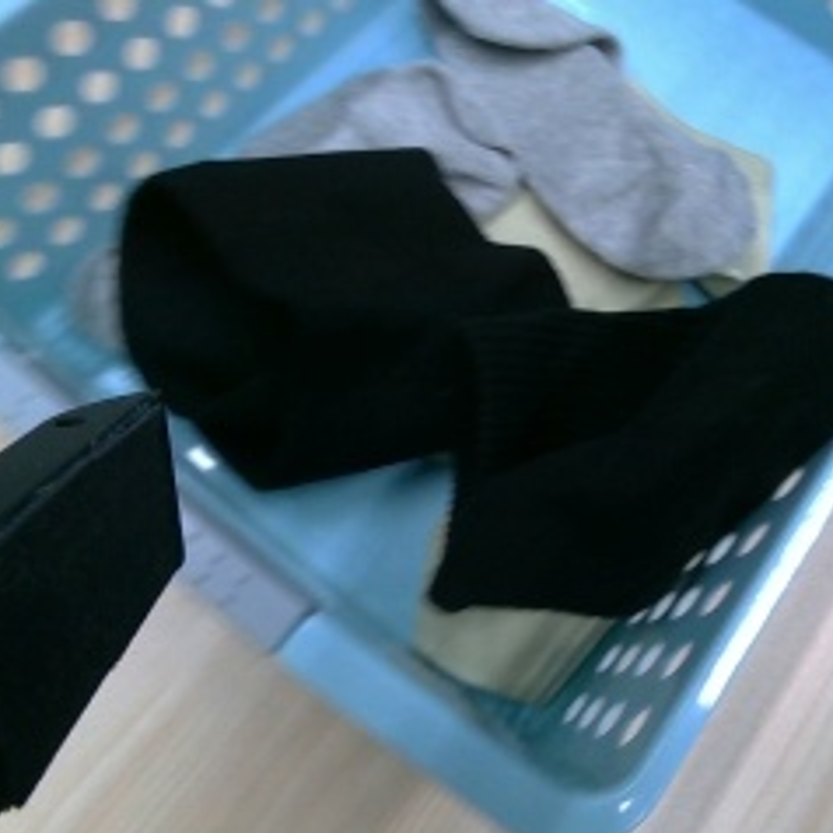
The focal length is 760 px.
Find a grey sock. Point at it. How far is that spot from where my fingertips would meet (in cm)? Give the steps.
Where the fingertips would meet: pixel (561, 433), depth ≈ 11.2 cm
Grey sock: pixel (645, 194), depth ≈ 23.9 cm
Ahead = object depth - fingertip depth = 23.9 - 11.2 = 12.7 cm
Right of the fingertips ≈ 3.8 cm
Down from the fingertips ≈ -7.3 cm
Distance = √(ahead² + right² + down²) = √(12.7² + 3.8² + (-7.3)²) = 15.1 cm
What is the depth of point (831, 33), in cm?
28.4
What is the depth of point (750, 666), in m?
0.22
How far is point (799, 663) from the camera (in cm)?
22.1
